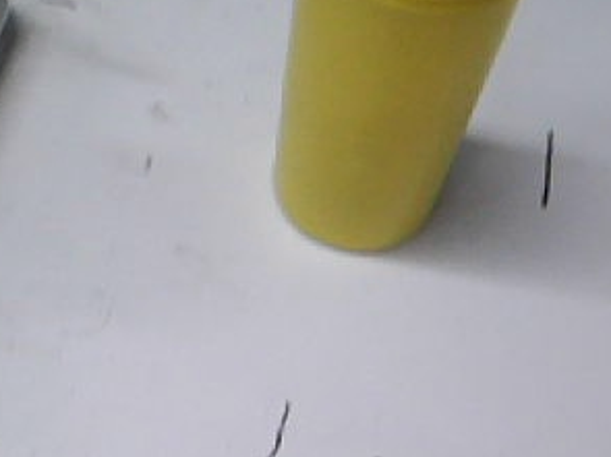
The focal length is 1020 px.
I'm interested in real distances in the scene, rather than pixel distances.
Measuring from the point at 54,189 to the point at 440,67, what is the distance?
0.169 metres

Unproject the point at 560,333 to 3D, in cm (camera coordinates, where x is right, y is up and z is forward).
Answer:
(9.5, -3.9, 37.4)

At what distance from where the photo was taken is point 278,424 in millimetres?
347

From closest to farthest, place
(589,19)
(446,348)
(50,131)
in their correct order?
(446,348) < (50,131) < (589,19)

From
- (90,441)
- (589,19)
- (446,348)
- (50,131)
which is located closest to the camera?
(90,441)

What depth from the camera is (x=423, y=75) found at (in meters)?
0.280

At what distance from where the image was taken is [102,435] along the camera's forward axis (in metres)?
0.340

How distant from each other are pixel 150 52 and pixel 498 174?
0.148 metres

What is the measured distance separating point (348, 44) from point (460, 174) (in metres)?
0.141

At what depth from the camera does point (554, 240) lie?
1.292 feet

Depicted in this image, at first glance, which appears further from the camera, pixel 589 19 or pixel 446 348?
pixel 589 19

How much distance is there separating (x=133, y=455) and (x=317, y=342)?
0.244ft

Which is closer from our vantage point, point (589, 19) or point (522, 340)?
point (522, 340)

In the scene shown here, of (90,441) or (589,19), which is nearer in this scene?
(90,441)

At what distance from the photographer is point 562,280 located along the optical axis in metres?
0.386

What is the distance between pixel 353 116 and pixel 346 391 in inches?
4.11

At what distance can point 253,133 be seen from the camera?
1.325 ft

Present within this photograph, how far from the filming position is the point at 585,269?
0.389 metres

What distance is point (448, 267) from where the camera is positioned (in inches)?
15.10

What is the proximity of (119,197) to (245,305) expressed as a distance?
0.209ft

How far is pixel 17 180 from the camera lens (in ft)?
1.256

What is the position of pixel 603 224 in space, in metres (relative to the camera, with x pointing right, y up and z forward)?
(0.118, 0.002, 0.400)

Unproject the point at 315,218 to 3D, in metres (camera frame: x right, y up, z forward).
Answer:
(0.004, 0.004, 0.368)
